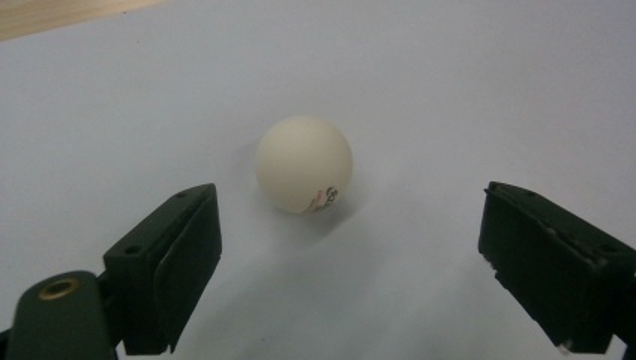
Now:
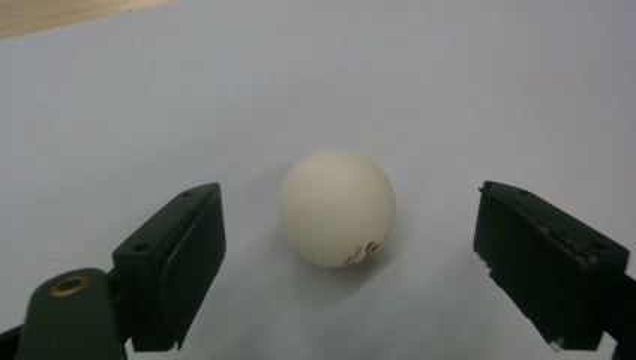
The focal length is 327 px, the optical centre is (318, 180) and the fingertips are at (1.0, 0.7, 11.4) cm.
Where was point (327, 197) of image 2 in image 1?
[294, 151]
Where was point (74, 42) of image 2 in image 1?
[74, 41]
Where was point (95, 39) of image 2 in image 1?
[93, 38]
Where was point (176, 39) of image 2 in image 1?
[169, 37]
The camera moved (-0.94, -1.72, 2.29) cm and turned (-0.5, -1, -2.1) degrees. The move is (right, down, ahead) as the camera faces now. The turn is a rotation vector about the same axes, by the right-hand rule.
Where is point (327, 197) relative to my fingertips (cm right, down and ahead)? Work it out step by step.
Same point in image 1: (294, 151)
Lens distortion: small
With the camera's turn undone = (294, 151) rotated by (0.5, 1, 2.1) degrees = (301, 147)
Shift in y = 147 - 197 = -50 px
Pixels from centre = 147 - 180 = -33 px
Depth = (focal length * move down - pixels from centre * move ahead) / shift = (327 * (-1.72) - (-33) * 2.29) / (-50) = (-562.44 - (-75.57)) / (-50) = -486.87 / (-50) = 9.7 cm
Right of the camera = (x - centre x) * depth / focal length = (327 - 318) * 9.7 / 327 = 0.3 cm
Down from the camera = (y - centre y) * depth / focal length = (197 - 180) * 9.7 / 327 = 0.5 cm
Offset = (right, down, depth) - fingertips = (0.3, 0.5, 9.7) - (1.0, 0.7, 11.4) = (-0.7, -0.2, -1.7) cm
Between the fingers? yes
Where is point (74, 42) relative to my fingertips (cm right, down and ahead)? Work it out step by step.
Same point in image 1: (74, 41)
Lens distortion: small
With the camera's turn undone = (74, 41) rotated by (0.5, 1, 2.1) degrees = (87, 31)
Shift in x = 87 - 74 = 13 px
Pixels from centre = 87 - 318 = -231 px
Depth = (focal length * move right - pixels from centre * move ahead) / shift = (327 * (-0.94) - (-231) * 2.29) / 13 = (-307.38 - (-528.99)) / 13 = 221.61 / 13 = 17.0 cm
Right of the camera: about -12.8 cm
Down from the camera: about -7.3 cm
Offset = (right, down, depth) - fingertips = (-12.8, -7.3, 17.0) - (1.0, 0.7, 11.4) = (-13.8, -8.0, 5.6) cm
Between the fingers? no
